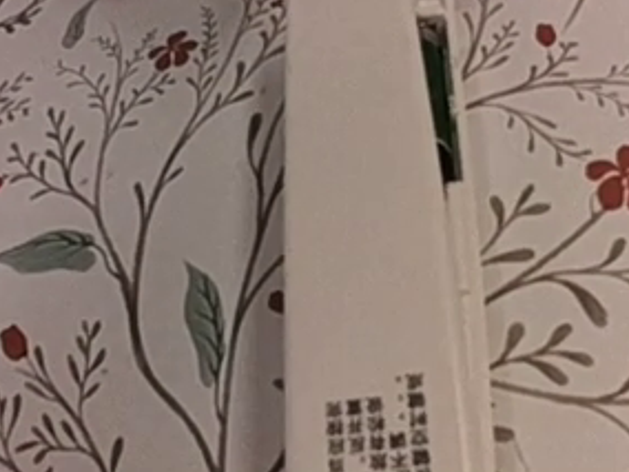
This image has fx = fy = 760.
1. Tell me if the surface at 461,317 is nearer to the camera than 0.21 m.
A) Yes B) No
A
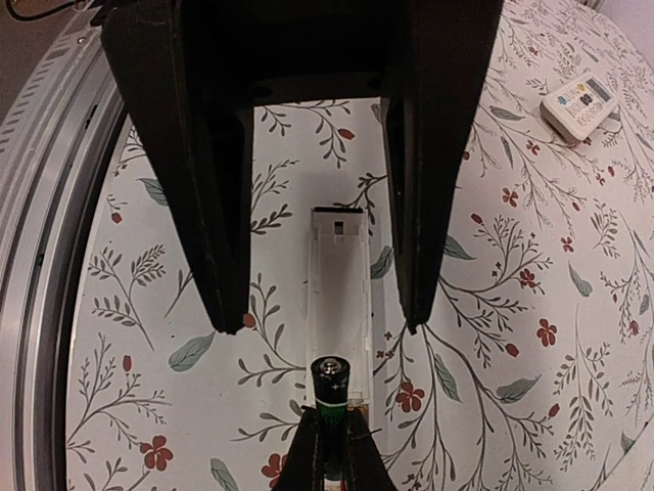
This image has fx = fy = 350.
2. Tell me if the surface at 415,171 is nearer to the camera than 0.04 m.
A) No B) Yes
A
